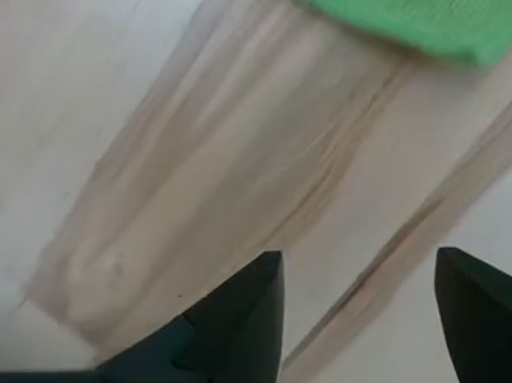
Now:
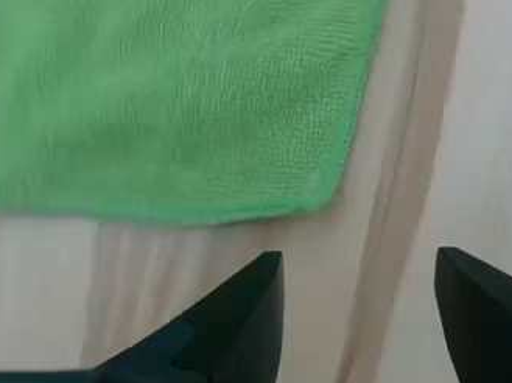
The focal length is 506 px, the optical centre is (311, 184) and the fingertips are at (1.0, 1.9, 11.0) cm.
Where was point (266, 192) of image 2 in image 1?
[420, 23]
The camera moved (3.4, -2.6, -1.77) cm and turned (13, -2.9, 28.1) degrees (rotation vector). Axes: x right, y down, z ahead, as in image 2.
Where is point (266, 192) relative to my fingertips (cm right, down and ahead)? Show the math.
Match in image 1: (420, 23)
Lens distortion: small
Corrected for the turn = (420, 23) rotated by (-13, 2.9, -28.1) degrees = (381, 101)
Parallax in x = 381 - 266 = 115 px
Pixels from centre = 381 - 311 = 70 px
Depth = (focal length · move right - pixels from centre · move ahead) / parallax = (506 · 3.4 - 70 · (-1.77)) / 115 = (1720.4 - (-123.9)) / 115 = 1844.3 / 115 = 16.0 cm
Right of the camera = (x - centre x) · depth / focal length = (266 - 311) · 16.0 / 506 = -1.4 cm
Down from the camera = (y - centre y) · depth / focal length = (192 - 184) · 16.0 / 506 = 0.3 cm
Offset = (right, down, depth) - fingertips = (-1.4, 0.3, 16.0) - (1.0, 1.9, 11.0) = (-2.4, -1.6, 5.0) cm
If I closed now, would that point be between the fingertips? no
